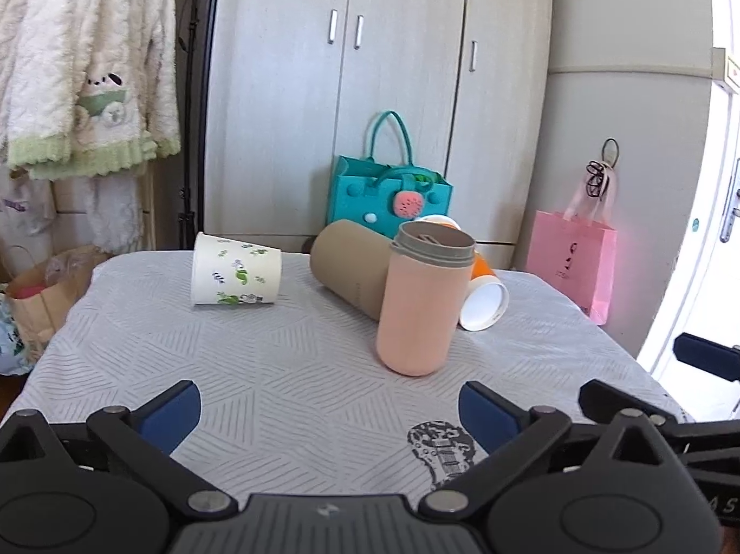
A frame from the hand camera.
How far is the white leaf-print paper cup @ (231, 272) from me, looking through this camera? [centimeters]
Around 35.1 centimeters

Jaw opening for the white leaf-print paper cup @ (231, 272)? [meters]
Around 0.080 meters

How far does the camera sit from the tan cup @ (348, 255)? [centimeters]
Around 38.3 centimeters

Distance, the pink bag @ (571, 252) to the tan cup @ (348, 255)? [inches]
Around 34.2 inches

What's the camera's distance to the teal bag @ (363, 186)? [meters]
Around 0.904 meters

